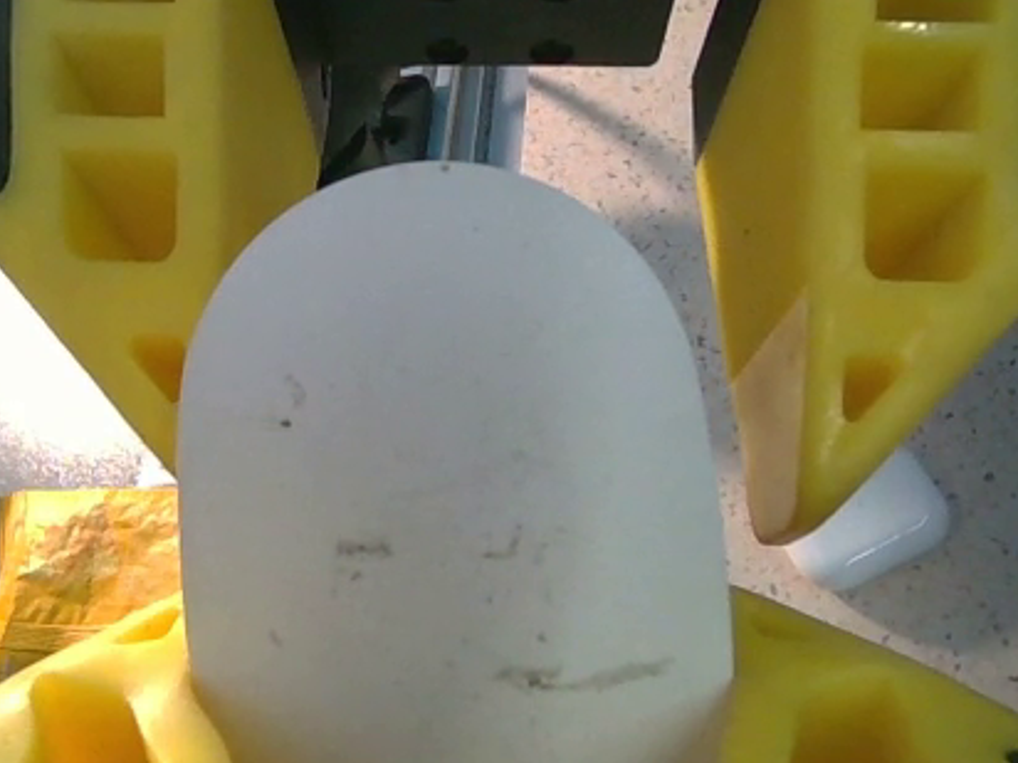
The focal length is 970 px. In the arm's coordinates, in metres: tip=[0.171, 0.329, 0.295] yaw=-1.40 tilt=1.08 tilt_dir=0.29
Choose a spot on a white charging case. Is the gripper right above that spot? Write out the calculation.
White charging case: pixel (448, 477)
Spot straight below the gripper: (477, 648)
Error right in the image: about 0.005 m, after correcting for the viewing angle (in raw pixels, the point is left of the landing spot)
Error up in the image: about 0.003 m
Image right, in the arm's axes = (cos(yaw), sin(yaw)) = (cos(-1.40), sin(-1.40)) = (0.170, -0.985)
Image up, in the arm's axes = (-sin(yaw), cos(yaw)) = (0.985, 0.170)
Move = error right * image right + error up * image up = 0.005 * (0.170, -0.985) + 0.003 * (0.985, 0.170) = (0.004, -0.004) m
New position = tip + move = (0.171, 0.329) + (0.004, -0.004) = (0.175, 0.325) m
Length of the move = sqrt(0.004^2 + (-0.004)^2) = 0.006 m
Lined up (within 0.02 m)? 0.006 < 0.02, so yes
